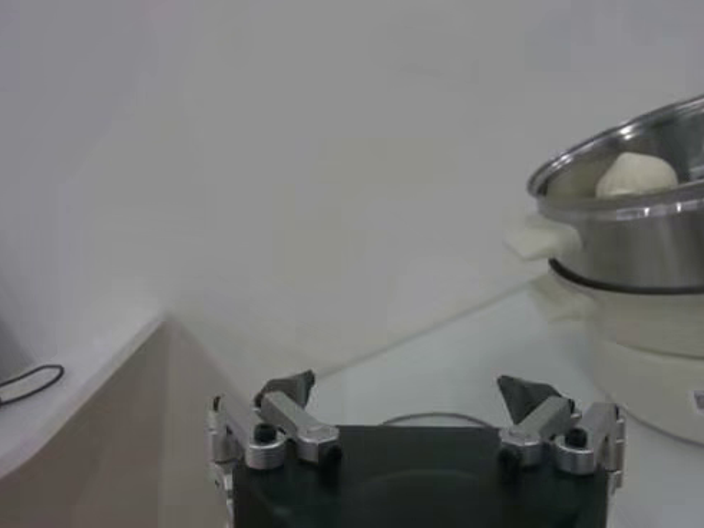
The point at (89, 36) lies at roughly 25.1 inches from the camera.
The estimated depth of the point at (521, 269) from the camera is 28.4 inches.
The depth at the point at (202, 309) is 29.1 inches.
The vector from the point at (231, 93) to the point at (202, 309) has a length of 12.5 inches.
Looking through the camera, the point at (347, 233) is about 27.8 inches away.
